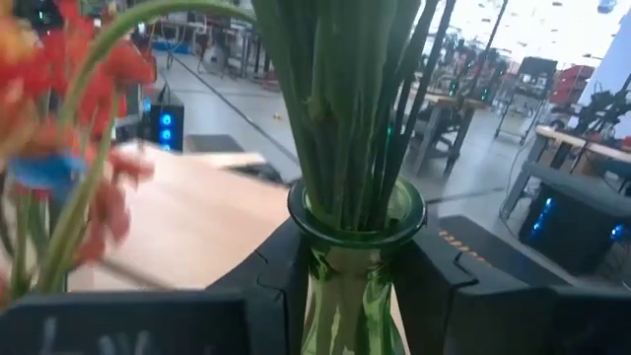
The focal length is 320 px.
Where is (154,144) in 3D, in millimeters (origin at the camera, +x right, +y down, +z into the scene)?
(-1246, -252, 2474)

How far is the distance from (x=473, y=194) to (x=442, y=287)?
3448 millimetres

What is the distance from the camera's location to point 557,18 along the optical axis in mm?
3582

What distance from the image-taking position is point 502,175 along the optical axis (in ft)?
12.60

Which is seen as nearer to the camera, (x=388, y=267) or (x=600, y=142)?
(x=388, y=267)

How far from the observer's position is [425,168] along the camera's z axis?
3547 millimetres

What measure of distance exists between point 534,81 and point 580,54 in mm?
518

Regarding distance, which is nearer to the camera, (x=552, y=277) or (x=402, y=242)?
(x=402, y=242)

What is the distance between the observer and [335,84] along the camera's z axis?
0.07 metres

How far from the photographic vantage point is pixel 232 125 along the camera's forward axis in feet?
11.56

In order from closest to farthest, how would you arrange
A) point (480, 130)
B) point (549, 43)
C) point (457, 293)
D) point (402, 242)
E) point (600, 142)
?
point (457, 293) → point (402, 242) → point (600, 142) → point (549, 43) → point (480, 130)

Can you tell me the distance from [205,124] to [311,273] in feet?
11.51

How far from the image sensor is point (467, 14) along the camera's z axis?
349.5 centimetres

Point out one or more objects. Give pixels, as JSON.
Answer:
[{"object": "green glass vase", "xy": [356, 286]}]

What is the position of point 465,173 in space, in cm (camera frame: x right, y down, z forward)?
(174.5, -4.4, 366.6)

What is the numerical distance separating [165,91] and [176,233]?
2.69 metres

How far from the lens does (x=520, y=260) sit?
7.226 feet

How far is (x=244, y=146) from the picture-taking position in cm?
305.2
